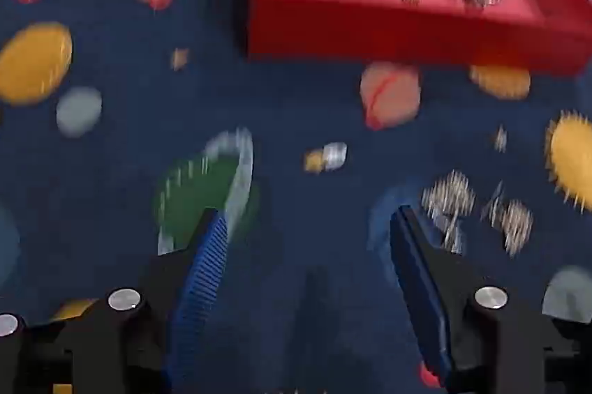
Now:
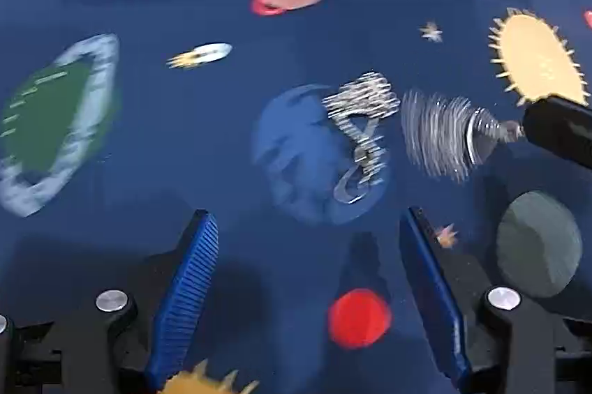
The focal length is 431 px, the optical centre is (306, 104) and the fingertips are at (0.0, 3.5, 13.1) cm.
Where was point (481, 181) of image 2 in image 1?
[534, 259]
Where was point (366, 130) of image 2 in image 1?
[452, 221]
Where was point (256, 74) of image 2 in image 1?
[369, 175]
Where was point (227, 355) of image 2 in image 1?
[339, 389]
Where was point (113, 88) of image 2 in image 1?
[252, 180]
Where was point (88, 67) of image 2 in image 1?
[235, 164]
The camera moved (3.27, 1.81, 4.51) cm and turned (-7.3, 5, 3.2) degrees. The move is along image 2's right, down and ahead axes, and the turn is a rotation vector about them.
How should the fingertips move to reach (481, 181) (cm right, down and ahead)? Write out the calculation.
Same point in image 1: (534, 259)
Lens distortion: too large to triangulate
Depth ≈ 16.4 cm
Right of the camera ≈ 7.2 cm
Down from the camera ≈ 3.2 cm
From the fingertips = (right, down, depth) − fingertips = (7.2, 3.2, 16.4) − (0.0, 3.5, 13.1) = (7.2, -0.3, 3.3) cm
If I closed now, would that point be between the fingertips? no
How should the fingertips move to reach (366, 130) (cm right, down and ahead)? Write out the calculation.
Same point in image 1: (452, 221)
Lens distortion: too large to triangulate
Depth ≈ 16.3 cm
Right of the camera = (x − centre x) × depth / focal length = (366 − 306) × 16.3 / 431 = 2.3 cm
Down from the camera = (y − centre y) × depth / focal length = (130 − 104) × 16.3 / 431 = 1.0 cm
From the fingertips = (right, down, depth) − fingertips = (2.3, 1.0, 16.3) − (0.0, 3.5, 13.1) = (2.3, -2.5, 3.2) cm
If I closed now, would that point be between the fingertips? no
